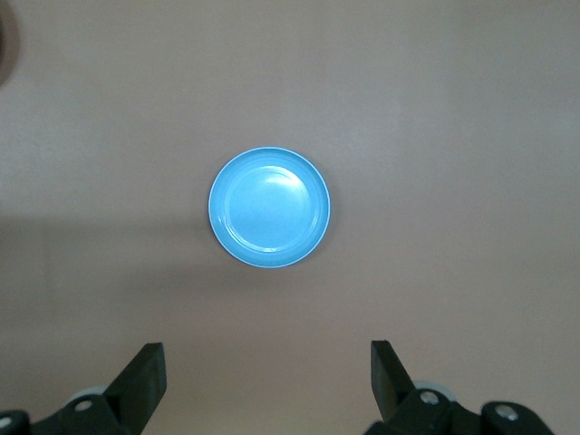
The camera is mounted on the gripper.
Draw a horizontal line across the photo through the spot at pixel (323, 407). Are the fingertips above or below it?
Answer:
In the photo, the fingertips are above the spot at pixel (323, 407).
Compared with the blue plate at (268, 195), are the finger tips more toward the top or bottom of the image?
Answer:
The finger tips are closer to the bottom edge than the blue plate at (268, 195).
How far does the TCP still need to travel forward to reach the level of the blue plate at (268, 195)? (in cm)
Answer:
It's 42.9 cm.
